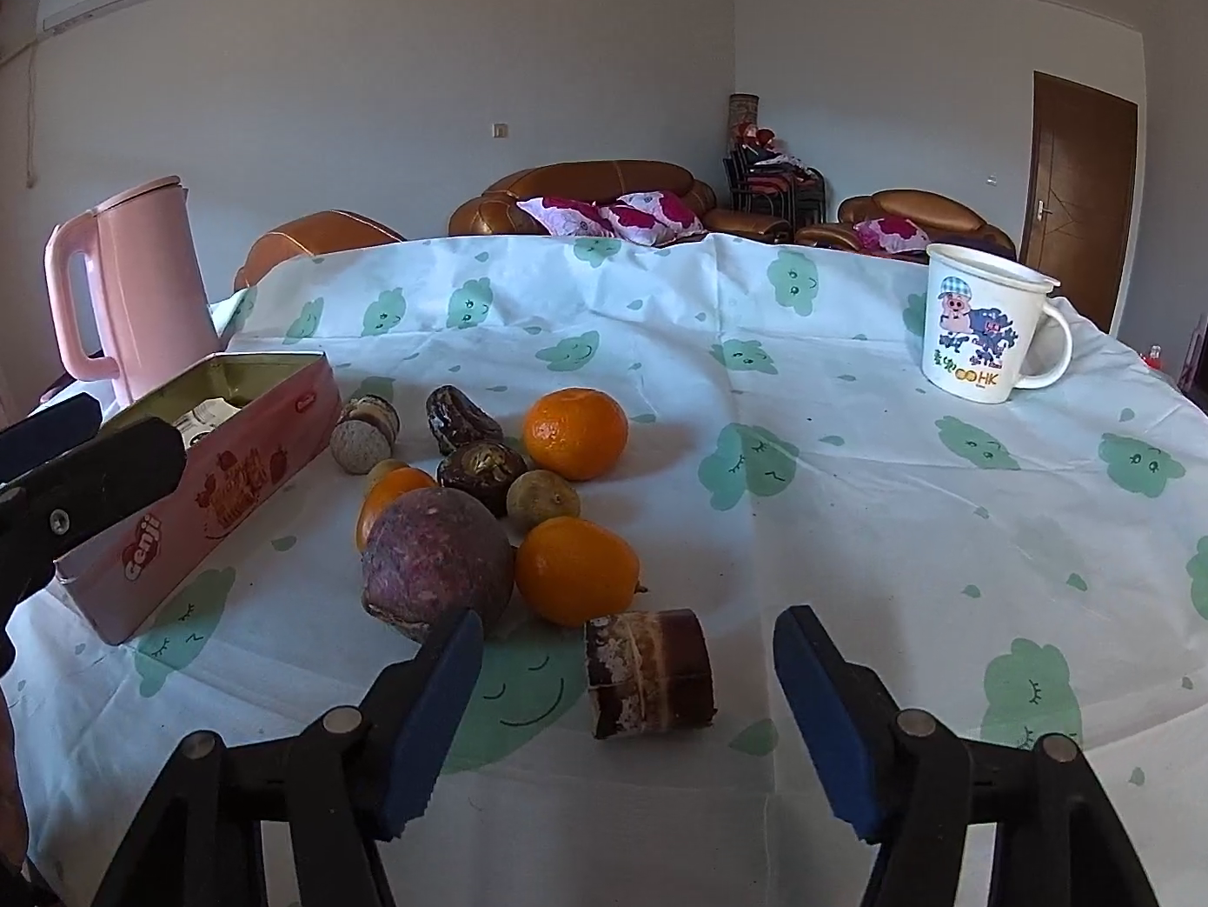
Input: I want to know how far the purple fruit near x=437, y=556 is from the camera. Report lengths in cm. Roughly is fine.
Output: It's roughly 14 cm from the lens.
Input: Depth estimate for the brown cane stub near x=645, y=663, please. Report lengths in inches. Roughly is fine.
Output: Somewhere near 5 in.
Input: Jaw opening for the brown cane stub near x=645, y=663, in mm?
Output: Maybe 30 mm.
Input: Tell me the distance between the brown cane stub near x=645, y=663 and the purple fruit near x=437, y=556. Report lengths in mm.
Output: They're about 64 mm apart.
